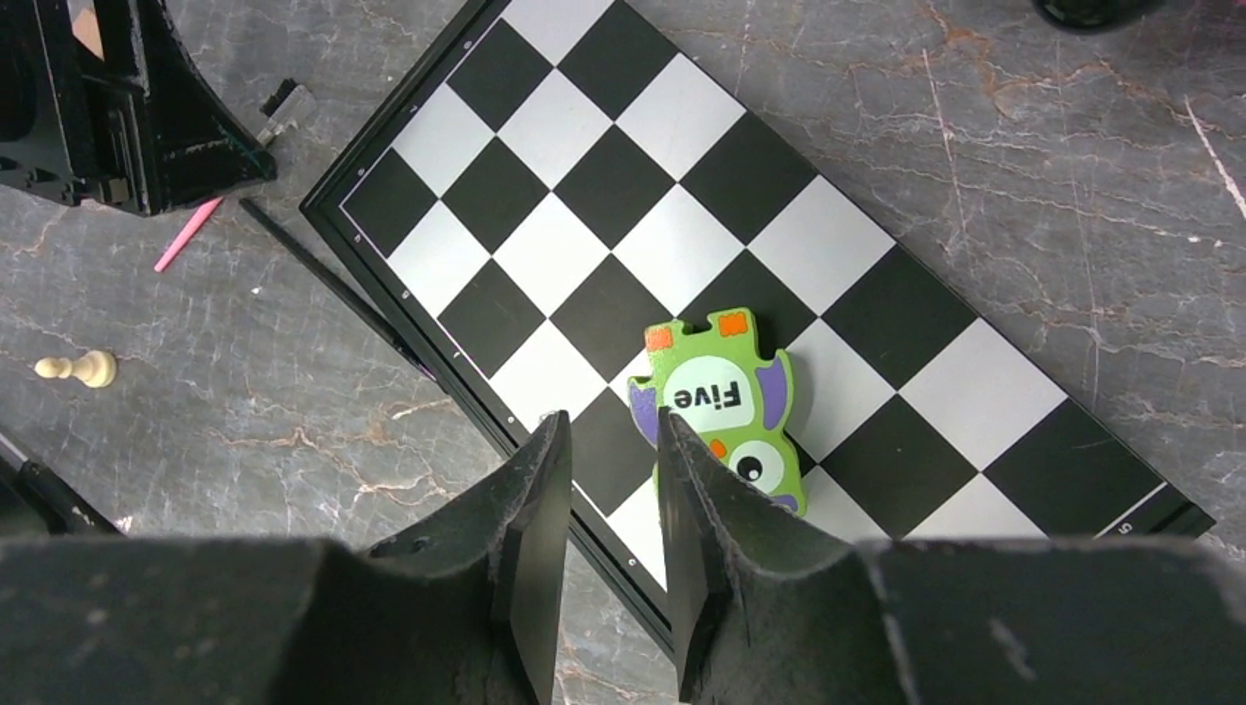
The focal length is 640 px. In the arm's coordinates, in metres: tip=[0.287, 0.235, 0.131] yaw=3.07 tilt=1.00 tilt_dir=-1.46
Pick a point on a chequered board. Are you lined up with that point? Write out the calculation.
Chequered board: at (582, 206)
Spot straight below the gripper: (696, 418)
Gap right in the picture ≈ -0.036 m
Gap up in the picture ≈ 0.083 m
Picture right, in the arm's axes = (cos(yaw), sin(yaw)) = (cos(3.07), sin(3.07)) = (-0.997, 0.072)
Picture up, in the arm's axes = (-sin(yaw), cos(yaw)) = (-0.072, -0.997)
Move = gap right * picture right + gap up * picture up = -0.036 * (-0.997, 0.072) + 0.083 * (-0.072, -0.997) = (0.030, -0.085) m
New position = tip + move = (0.287, 0.235) + (0.030, -0.085) = (0.317, 0.150) m
Length of the move = sqrt(0.030^2 + (-0.085)^2) = 0.090 m
Lined up (within 0.02 m)? 0.090 >= 0.02, so no
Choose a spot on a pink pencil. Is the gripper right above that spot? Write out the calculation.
Pink pencil: at (188, 234)
Spot straight below the gripper: (696, 418)
Gap right in the picture ≈ -0.278 m
Gap up in the picture ≈ 0.100 m
Picture right, in the arm's axes = (cos(yaw), sin(yaw)) = (cos(3.07), sin(3.07)) = (-0.997, 0.072)
Picture up, in the arm's axes = (-sin(yaw), cos(yaw)) = (-0.072, -0.997)
Move = gap right * picture right + gap up * picture up = -0.278 * (-0.997, 0.072) + 0.100 * (-0.072, -0.997) = (0.270, -0.120) m
New position = tip + move = (0.287, 0.235) + (0.270, -0.120) = (0.557, 0.115) m
Length of the move = sqrt(0.270^2 + (-0.120)^2) = 0.295 m
Lined up (within 0.02 m)? 0.295 >= 0.02, so no
